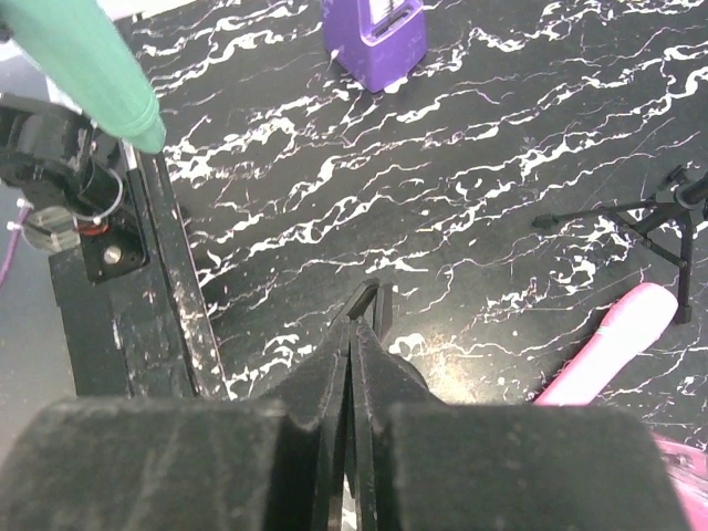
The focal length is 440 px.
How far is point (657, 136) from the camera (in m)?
0.47
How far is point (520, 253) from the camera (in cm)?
44.9
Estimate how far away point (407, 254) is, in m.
0.46
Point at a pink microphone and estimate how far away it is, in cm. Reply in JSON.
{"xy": [643, 314], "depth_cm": 38.3}
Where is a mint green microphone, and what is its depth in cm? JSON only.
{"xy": [70, 38], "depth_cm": 14.7}
